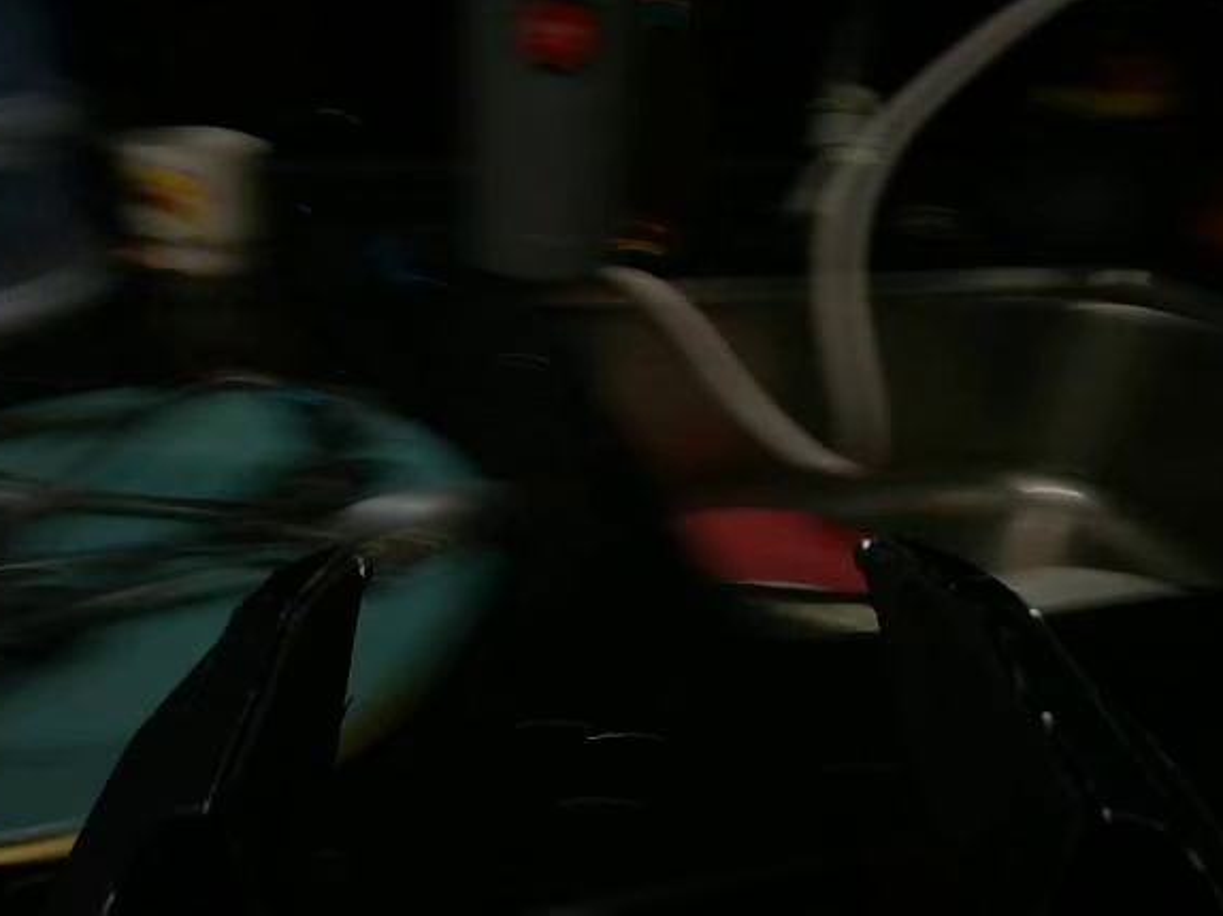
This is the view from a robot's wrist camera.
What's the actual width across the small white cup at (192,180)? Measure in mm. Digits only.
83
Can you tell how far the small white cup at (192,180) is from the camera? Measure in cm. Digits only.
54.8
